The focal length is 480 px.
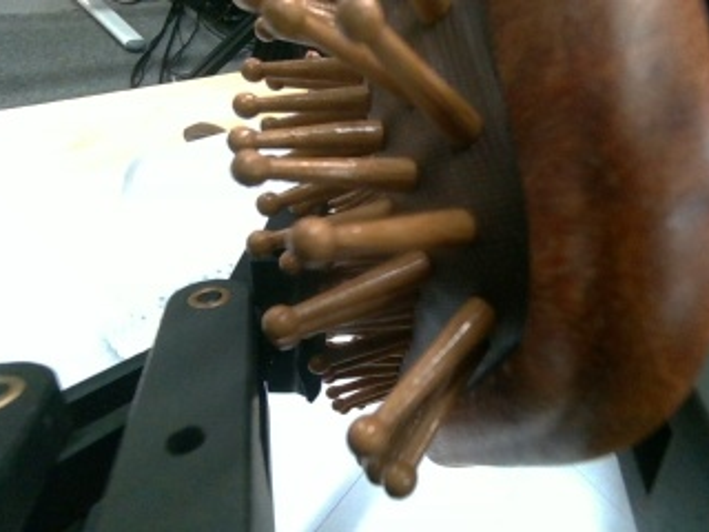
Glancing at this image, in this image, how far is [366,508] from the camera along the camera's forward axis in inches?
11.75

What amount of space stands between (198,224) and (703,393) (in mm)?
370

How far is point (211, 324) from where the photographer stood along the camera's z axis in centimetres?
7.8

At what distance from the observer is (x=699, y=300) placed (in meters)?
0.047

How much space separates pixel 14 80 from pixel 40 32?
10.22 inches

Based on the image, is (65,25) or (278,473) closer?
(278,473)

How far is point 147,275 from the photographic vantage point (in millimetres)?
339

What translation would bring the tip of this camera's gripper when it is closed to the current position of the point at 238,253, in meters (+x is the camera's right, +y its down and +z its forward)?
(-0.101, -0.005, 0.271)

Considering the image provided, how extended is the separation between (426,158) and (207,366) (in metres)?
0.046

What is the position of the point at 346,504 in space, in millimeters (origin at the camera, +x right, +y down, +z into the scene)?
(-4, 147, 296)

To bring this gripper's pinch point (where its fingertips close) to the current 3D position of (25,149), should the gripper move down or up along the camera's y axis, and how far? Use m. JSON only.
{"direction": "up", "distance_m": 0.085}

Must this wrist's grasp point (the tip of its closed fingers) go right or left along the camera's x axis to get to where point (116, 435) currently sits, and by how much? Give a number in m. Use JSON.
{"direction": "left", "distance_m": 0.047}

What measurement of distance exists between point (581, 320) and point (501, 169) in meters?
0.023

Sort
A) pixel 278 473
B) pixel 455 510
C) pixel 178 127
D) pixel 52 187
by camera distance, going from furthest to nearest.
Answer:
1. pixel 178 127
2. pixel 52 187
3. pixel 455 510
4. pixel 278 473

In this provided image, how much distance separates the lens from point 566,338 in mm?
53

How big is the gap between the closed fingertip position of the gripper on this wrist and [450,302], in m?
0.032

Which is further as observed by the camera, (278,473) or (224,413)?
(278,473)

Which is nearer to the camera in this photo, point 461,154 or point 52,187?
point 461,154

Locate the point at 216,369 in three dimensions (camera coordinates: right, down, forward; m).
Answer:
(-0.019, 0.015, 0.069)

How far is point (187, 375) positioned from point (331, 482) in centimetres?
26.2

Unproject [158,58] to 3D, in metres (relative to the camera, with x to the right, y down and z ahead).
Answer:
(-0.638, -0.678, 1.613)

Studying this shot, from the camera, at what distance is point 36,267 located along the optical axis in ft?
1.037

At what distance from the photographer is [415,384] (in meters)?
0.067

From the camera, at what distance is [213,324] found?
0.078 m

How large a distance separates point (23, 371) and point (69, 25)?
72.53 inches

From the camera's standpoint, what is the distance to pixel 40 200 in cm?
34.8

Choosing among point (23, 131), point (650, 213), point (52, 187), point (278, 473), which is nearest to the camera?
point (650, 213)
